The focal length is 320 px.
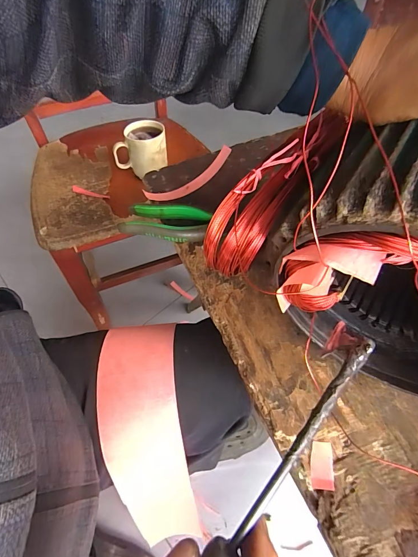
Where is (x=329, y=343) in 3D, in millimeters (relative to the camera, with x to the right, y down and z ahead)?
(84, 45, 229)

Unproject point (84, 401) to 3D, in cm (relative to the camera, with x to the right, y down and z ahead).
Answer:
(-14.7, 14.2, 37.9)

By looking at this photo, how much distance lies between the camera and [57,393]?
1.087 ft

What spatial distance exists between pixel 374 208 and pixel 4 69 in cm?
25.8

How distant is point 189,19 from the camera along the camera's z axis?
191mm

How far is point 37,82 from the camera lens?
21.9 cm

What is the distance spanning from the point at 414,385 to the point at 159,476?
311 mm

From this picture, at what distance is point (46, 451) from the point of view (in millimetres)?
282

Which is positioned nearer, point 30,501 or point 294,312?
point 30,501

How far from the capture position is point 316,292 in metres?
0.268

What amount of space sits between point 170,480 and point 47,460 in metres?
0.186

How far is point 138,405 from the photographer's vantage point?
14.81 inches

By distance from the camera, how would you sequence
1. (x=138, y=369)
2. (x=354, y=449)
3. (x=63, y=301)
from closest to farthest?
1. (x=354, y=449)
2. (x=138, y=369)
3. (x=63, y=301)

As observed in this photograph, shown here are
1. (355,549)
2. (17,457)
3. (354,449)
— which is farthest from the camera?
(354,449)

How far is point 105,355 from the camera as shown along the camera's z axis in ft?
1.305

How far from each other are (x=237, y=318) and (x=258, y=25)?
9.23 inches

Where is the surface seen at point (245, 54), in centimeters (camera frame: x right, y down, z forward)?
(2.3, -14.2, 19.4)

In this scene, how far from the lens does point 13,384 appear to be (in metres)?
0.205

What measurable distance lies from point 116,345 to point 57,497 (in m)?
0.164

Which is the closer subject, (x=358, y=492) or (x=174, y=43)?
(x=174, y=43)

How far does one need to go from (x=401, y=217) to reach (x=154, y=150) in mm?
575

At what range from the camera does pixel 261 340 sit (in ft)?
1.004

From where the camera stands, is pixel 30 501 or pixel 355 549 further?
pixel 355 549
